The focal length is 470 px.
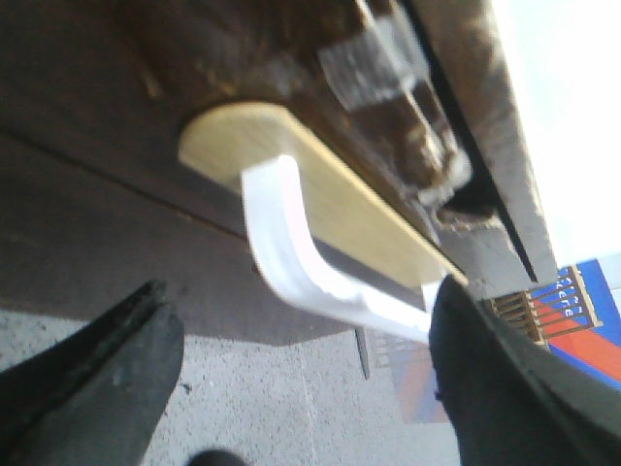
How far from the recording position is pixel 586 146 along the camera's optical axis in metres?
0.16

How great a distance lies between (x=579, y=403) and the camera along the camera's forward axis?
68mm

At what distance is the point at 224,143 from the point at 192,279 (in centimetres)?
10.3

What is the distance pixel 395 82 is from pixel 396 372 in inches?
22.26

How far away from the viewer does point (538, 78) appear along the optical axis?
123 mm

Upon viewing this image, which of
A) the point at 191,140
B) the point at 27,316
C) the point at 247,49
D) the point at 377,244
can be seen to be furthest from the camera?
the point at 27,316

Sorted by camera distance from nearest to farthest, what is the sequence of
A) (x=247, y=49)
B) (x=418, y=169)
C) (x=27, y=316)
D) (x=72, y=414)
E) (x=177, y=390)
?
(x=72, y=414), (x=247, y=49), (x=418, y=169), (x=27, y=316), (x=177, y=390)

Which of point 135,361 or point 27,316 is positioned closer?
point 135,361

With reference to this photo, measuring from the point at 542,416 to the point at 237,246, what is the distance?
0.402ft

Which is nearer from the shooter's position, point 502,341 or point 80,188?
point 502,341

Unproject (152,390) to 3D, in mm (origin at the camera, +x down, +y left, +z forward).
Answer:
(35, 31, 94)

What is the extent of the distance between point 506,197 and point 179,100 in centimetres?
12.1

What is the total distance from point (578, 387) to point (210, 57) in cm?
8.4

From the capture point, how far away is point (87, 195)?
130mm

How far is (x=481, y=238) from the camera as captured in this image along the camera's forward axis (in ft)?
0.68

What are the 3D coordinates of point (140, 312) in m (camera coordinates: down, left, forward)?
(0.020, 0.033, 0.093)

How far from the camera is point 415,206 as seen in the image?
165mm

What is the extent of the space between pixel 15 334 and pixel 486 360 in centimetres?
20.0

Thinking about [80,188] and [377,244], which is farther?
[377,244]

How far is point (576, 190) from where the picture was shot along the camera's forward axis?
0.633 ft

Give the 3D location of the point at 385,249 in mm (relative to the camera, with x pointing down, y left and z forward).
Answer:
(15, -30, 192)

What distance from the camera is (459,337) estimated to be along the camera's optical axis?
9.5cm

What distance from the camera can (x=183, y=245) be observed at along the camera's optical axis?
167mm
